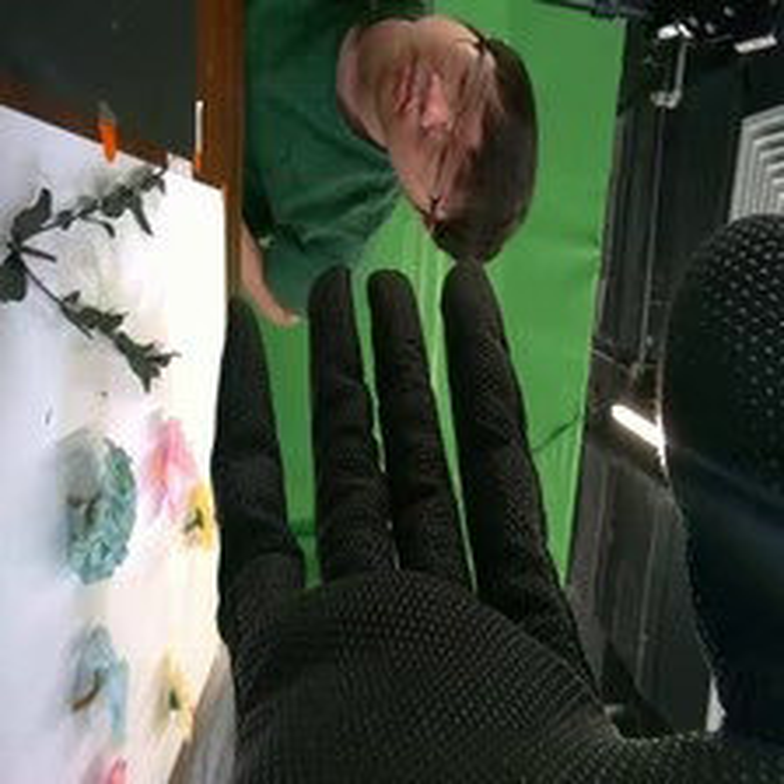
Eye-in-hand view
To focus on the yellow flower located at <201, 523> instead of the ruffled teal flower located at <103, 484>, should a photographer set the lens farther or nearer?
farther
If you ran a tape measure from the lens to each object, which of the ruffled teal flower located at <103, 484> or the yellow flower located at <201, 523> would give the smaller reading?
the ruffled teal flower
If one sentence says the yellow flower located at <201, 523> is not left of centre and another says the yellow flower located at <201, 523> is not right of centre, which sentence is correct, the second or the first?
the second
